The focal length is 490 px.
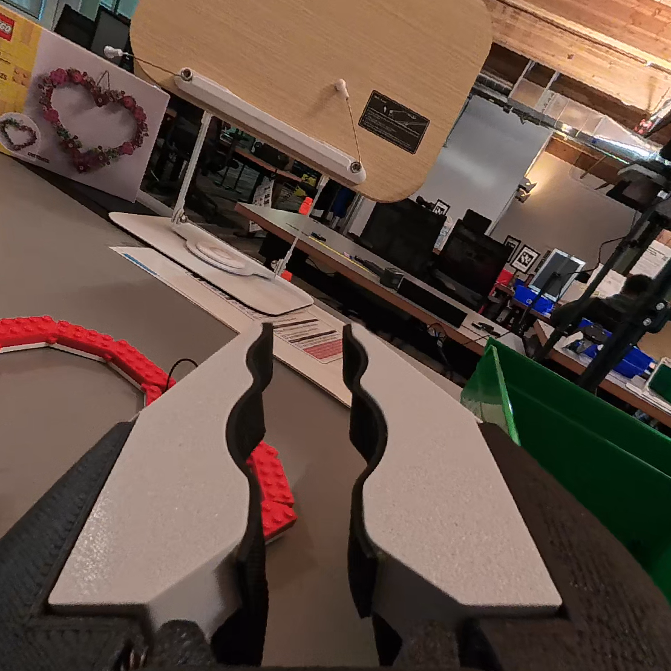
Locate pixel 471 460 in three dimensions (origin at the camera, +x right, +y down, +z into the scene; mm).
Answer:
(23, 23, 86)

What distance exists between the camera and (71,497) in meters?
0.07

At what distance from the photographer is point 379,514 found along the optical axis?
75 mm

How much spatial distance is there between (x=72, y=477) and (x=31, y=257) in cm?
34.9

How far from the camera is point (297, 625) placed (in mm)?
189

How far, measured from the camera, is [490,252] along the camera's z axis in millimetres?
3465

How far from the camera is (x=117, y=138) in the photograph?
0.60m

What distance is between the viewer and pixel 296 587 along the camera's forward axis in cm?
20.5

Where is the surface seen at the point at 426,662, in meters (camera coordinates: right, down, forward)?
(0.010, 0.039, 0.055)

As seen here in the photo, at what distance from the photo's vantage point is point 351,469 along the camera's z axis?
31.8cm

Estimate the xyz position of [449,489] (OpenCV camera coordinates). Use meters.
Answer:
(0.018, 0.026, 0.080)

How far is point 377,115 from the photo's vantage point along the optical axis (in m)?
0.55

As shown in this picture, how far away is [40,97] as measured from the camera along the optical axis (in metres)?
0.55
